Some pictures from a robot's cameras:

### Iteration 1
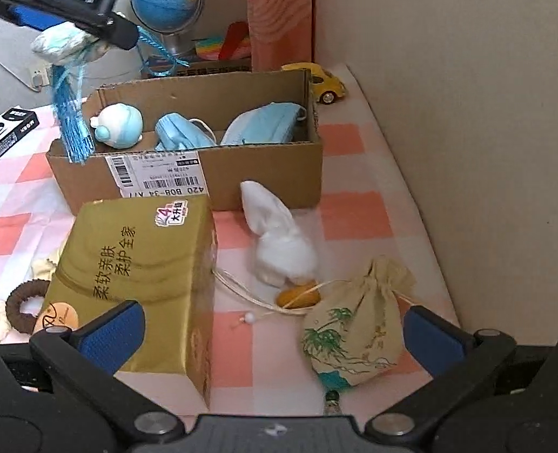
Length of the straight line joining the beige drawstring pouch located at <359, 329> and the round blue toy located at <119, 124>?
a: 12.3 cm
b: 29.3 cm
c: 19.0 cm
b
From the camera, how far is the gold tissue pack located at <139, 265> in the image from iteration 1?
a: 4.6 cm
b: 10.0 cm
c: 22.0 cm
c

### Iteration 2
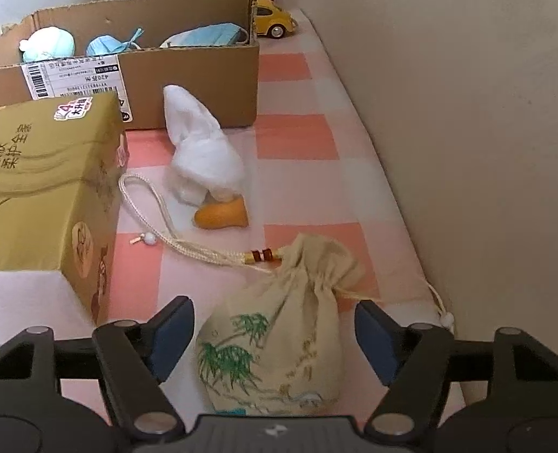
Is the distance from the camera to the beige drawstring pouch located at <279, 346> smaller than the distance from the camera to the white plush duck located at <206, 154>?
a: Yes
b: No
a
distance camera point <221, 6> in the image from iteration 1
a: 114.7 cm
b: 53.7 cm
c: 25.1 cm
a
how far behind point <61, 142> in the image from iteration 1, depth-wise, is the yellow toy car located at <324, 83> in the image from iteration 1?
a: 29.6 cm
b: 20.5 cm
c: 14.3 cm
c
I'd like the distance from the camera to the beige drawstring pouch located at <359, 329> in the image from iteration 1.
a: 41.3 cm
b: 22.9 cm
b
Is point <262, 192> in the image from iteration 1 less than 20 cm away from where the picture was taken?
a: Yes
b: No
b
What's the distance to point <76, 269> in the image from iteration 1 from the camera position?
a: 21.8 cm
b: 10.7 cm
a
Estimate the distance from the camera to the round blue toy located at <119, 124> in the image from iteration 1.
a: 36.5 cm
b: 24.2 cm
a
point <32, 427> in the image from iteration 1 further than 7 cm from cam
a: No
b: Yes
a
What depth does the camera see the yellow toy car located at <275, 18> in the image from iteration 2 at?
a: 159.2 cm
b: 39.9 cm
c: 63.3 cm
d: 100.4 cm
b
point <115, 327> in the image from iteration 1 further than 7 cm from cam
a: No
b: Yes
b
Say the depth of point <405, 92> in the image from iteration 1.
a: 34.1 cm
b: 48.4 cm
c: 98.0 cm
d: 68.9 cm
a
